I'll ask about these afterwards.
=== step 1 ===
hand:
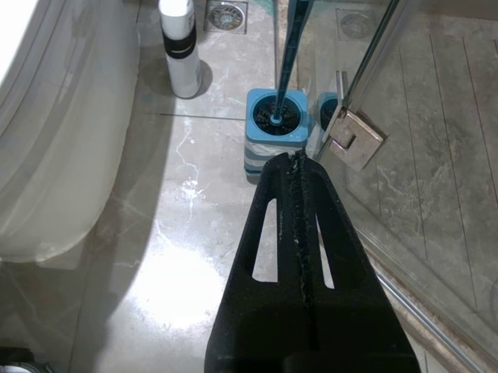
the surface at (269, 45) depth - 89.7 cm.
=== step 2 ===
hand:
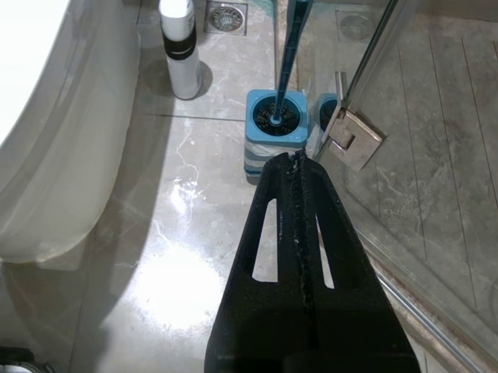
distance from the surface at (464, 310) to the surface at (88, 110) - 69.0 cm.
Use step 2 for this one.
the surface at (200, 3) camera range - 93.0 cm.
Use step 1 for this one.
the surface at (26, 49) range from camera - 34.2 cm.
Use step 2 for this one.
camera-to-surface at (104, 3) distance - 53.1 cm.
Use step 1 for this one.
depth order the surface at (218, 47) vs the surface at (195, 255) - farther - The surface at (218, 47).
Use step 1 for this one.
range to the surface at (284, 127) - 63.5 cm.
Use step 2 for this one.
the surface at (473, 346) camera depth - 62.1 cm.
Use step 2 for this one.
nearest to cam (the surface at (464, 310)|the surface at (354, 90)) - The surface at (354, 90).
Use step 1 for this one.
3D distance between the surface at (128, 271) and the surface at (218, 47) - 52.7 cm.
